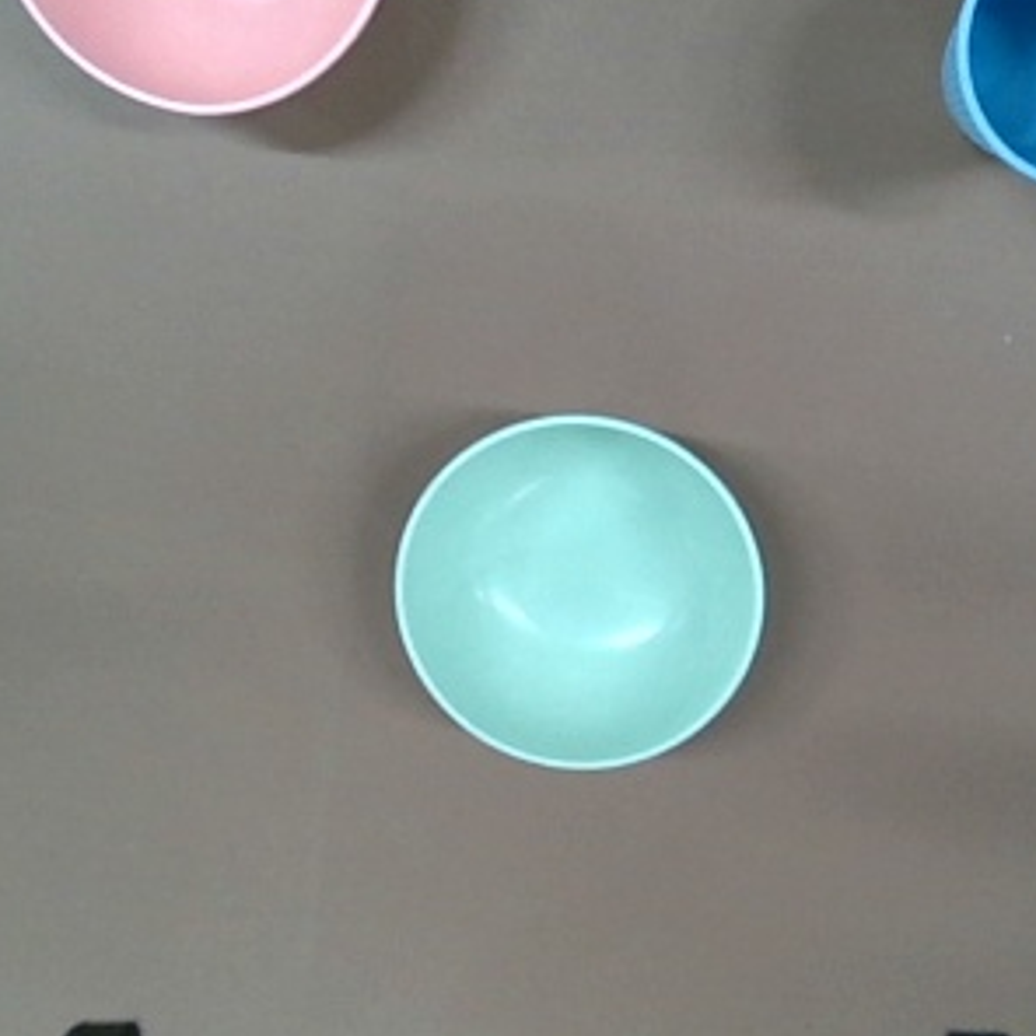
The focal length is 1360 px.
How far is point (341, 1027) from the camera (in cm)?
60.8
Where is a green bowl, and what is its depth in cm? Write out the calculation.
Pixel: (579, 565)
Endpoints: (397, 593), (761, 593)
Size in the image = 761 - 397 = 364 px
Physical size ~ 13.5 cm
Depth = focal length * physical size / size in the image = 1360 * 13.5 / 364 = 50.4 cm
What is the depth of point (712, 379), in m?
0.53
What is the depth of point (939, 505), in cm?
53.5
